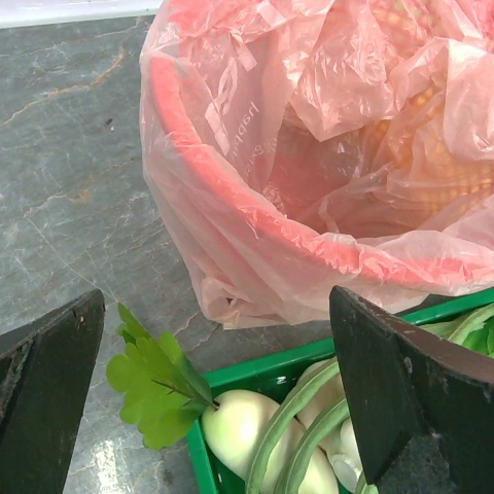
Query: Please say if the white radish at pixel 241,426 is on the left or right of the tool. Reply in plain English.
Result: To bring the tool in line with the white radish at pixel 241,426, nudge it right.
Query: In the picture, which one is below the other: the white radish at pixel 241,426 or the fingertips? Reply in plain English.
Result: In the picture, the white radish at pixel 241,426 is below the fingertips.
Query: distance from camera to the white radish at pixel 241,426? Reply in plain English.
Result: From the lens, the white radish at pixel 241,426 is about 10.8 inches away.
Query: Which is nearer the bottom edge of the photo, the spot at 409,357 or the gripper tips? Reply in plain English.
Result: The spot at 409,357 is nearer the bottom of the photo than the gripper tips.
